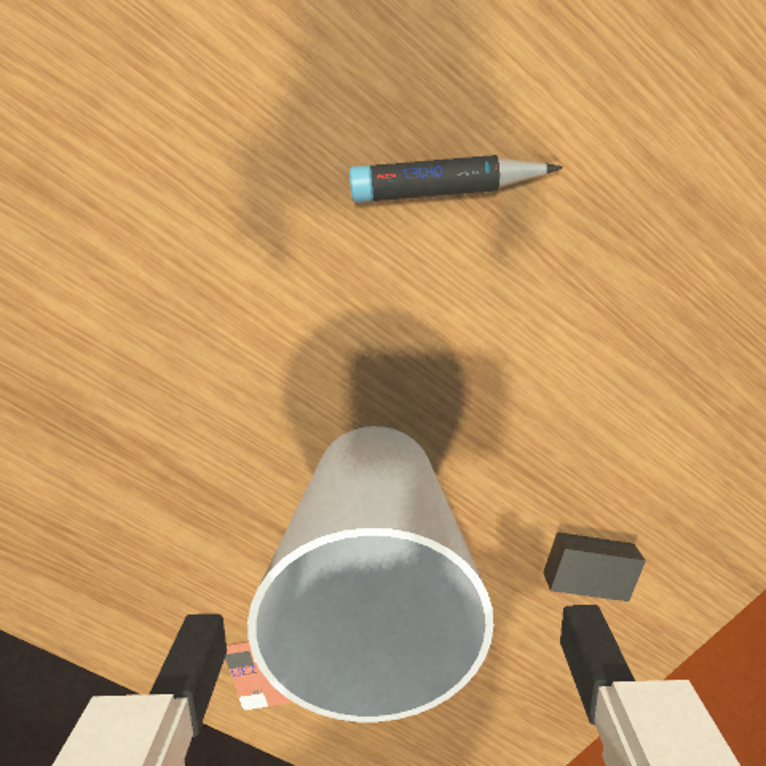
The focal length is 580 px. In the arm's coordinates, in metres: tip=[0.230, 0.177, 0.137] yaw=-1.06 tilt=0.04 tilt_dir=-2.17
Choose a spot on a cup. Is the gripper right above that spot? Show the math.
Cup: at (371, 592)
Spot straight below the gripper: (387, 397)
Offset right in the picture: about -0.010 m
Offset up in the picture: about -0.084 m
Picture right, in the arm's axes = (cos(yaw), sin(yaw)) = (cos(-1.06), sin(-1.06)) = (0.489, -0.872)
Picture up, in the arm's axes = (-sin(yaw), cos(yaw)) = (0.872, 0.489)
Move = offset right * picture right + offset up * picture up = -0.010 * (0.489, -0.872) + (-0.084) * (0.872, 0.489) = (-0.078, -0.032) m
Target = tip + move = (0.230, 0.177) + (-0.078, -0.032) = (0.152, 0.145) m
Distance to move = sqrt((-0.078)^2 + (-0.032)^2) = 0.084 m
Lined up (within 0.02 m)? 0.084 >= 0.02, so no
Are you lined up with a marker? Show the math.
Marker: at (441, 177)
Spot straight below the gripper: (387, 397)
Offset right in the picture: about 0.024 m
Offset up in the picture: about 0.109 m
Picture right, in the arm's axes = (cos(yaw), sin(yaw)) = (cos(-1.06), sin(-1.06)) = (0.489, -0.872)
Picture up, in the arm's axes = (-sin(yaw), cos(yaw)) = (0.872, 0.489)
Move = offset right * picture right + offset up * picture up = 0.024 * (0.489, -0.872) + 0.109 * (0.872, 0.489) = (0.107, 0.032) m
Target = tip + move = (0.230, 0.177) + (0.107, 0.032) = (0.337, 0.209) m
Distance to move = sqrt(0.107^2 + 0.032^2) = 0.112 m
Lined up (within 0.02 m)? 0.112 >= 0.02, so no
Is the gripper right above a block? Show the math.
Block: at (592, 567)
Spot straight below the gripper: (387, 397)
Offset right in the picture: about 0.115 m
Offset up in the picture: about -0.100 m
Picture right, in the arm's axes = (cos(yaw), sin(yaw)) = (cos(-1.06), sin(-1.06)) = (0.489, -0.872)
Picture up, in the arm's axes = (-sin(yaw), cos(yaw)) = (0.872, 0.489)
Move = offset right * picture right + offset up * picture up = 0.115 * (0.489, -0.872) + (-0.100) * (0.872, 0.489) = (-0.031, -0.149) m
Target = tip + move = (0.230, 0.177) + (-0.031, -0.149) = (0.199, 0.028) m
Distance to move = sqrt((-0.031)^2 + (-0.149)^2) = 0.152 m
Lined up (within 0.02 m)? 0.152 >= 0.02, so no
